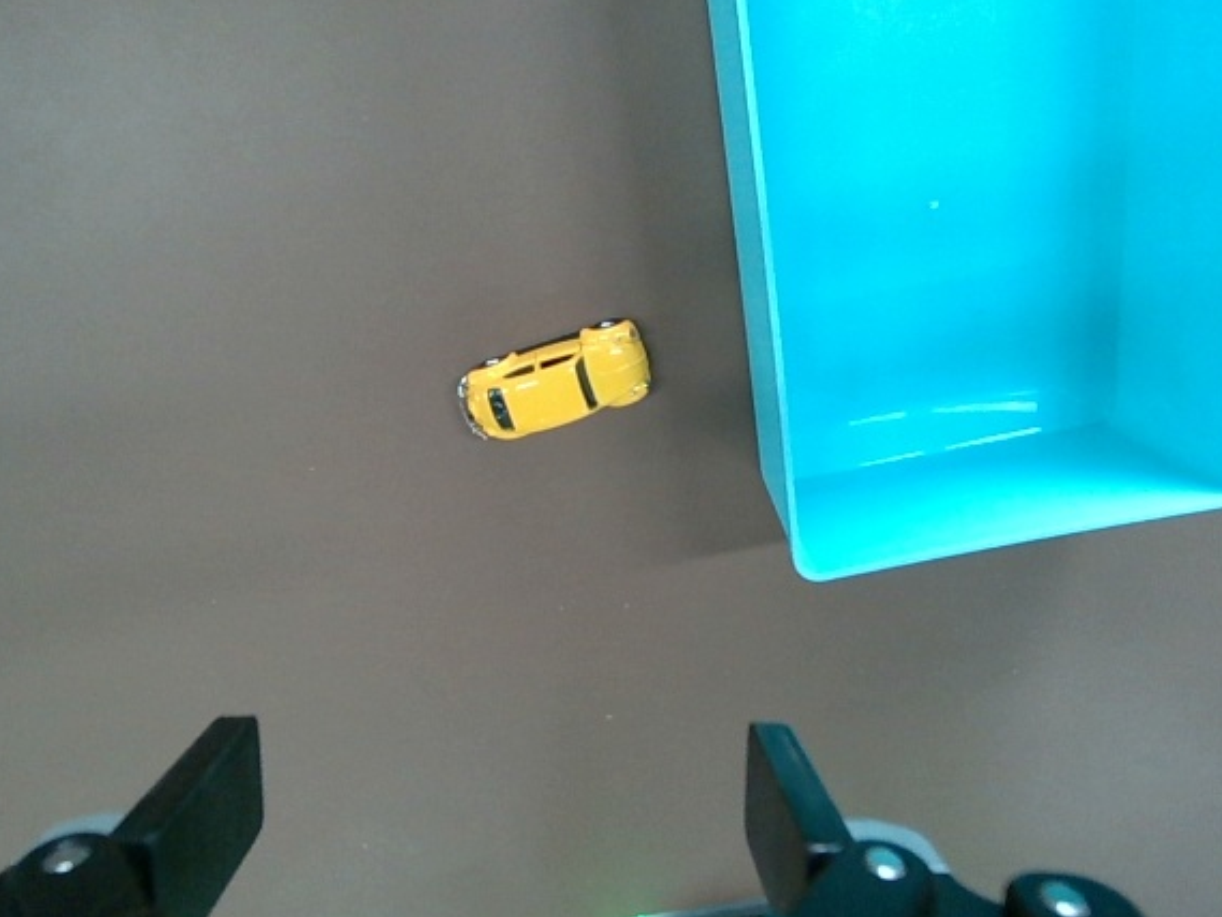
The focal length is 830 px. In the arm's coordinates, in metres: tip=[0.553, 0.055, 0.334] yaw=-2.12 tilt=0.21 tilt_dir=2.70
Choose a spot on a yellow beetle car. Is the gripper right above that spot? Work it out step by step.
Yellow beetle car: pixel (553, 383)
Where the gripper would land: (527, 363)
Gap right in the picture ~ 0.014 m
Gap up in the picture ~ -0.008 m
Picture right, in the arm's axes = (cos(yaw), sin(yaw)) = (cos(-2.12), sin(-2.12)) = (-0.522, -0.853)
Picture up, in the arm's axes = (-sin(yaw), cos(yaw)) = (0.853, -0.522)
Move = gap right * picture right + gap up * picture up = 0.014 * (-0.522, -0.853) + (-0.008) * (0.853, -0.522) = (-0.014, -0.008) m
Target = tip + move = (0.553, 0.055) + (-0.014, -0.008) = (0.539, 0.047) m
Distance to move = sqrt((-0.014)**2 + (-0.008)**2) = 0.016 m
Lined up (within 0.02 m)? 0.016 < 0.02, so yes
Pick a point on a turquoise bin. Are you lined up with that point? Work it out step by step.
Turquoise bin: pixel (986, 114)
Where the gripper would land: (527, 363)
Gap right in the picture ~ 0.250 m
Gap up in the picture ~ 0.130 m
Picture right, in the arm's axes = (cos(yaw), sin(yaw)) = (cos(-2.12), sin(-2.12)) = (-0.522, -0.853)
Picture up, in the arm's axes = (-sin(yaw), cos(yaw)) = (0.853, -0.522)
Move = gap right * picture right + gap up * picture up = 0.250 * (-0.522, -0.853) + 0.130 * (0.853, -0.522) = (-0.020, -0.281) m
Target = tip + move = (0.553, 0.055) + (-0.020, -0.281) = (0.533, -0.226) m
Distance to move = sqrt((-0.020)**2 + (-0.281)**2) = 0.282 m
Lined up (within 0.02 m)? 0.282 >= 0.02, so no
